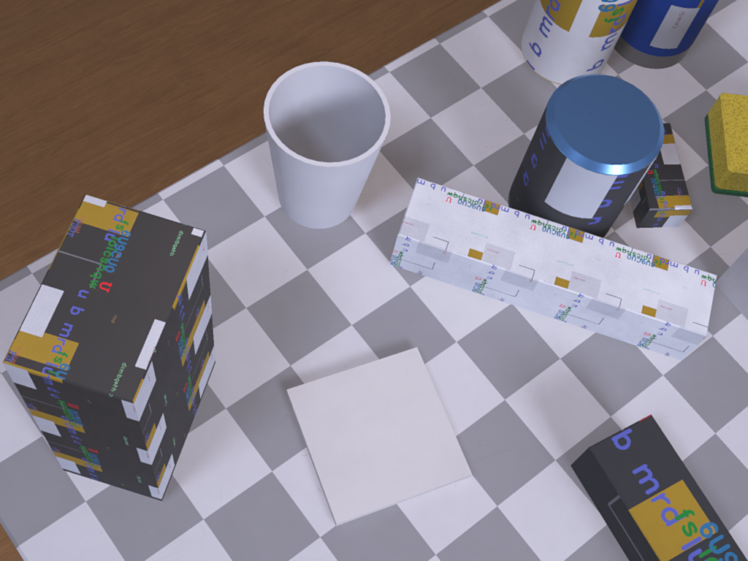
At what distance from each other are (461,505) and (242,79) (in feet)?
4.152

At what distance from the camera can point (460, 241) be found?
0.655m

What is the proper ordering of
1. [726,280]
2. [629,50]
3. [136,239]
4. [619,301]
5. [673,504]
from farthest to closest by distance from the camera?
1. [629,50]
2. [726,280]
3. [619,301]
4. [673,504]
5. [136,239]

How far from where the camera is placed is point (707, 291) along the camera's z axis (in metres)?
0.660

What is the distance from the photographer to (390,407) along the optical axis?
2.099 feet

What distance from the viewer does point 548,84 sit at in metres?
0.773

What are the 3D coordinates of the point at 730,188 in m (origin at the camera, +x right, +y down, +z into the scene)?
(0.255, -0.066, 0.737)

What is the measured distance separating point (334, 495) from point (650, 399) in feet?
0.710

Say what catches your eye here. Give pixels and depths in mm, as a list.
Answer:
- box [554,270]: 654 mm
- tile [377,435]: 631 mm

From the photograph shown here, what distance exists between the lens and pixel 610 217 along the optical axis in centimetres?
67.0

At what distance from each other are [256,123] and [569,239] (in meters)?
1.134

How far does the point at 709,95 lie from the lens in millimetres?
786

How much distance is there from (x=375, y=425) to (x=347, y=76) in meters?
0.217

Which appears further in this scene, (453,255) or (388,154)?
(388,154)

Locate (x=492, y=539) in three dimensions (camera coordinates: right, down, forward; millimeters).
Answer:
(71, 155, 616)

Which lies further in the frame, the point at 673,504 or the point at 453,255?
the point at 453,255

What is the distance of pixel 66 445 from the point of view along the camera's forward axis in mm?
551

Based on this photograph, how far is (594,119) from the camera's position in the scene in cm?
62.5
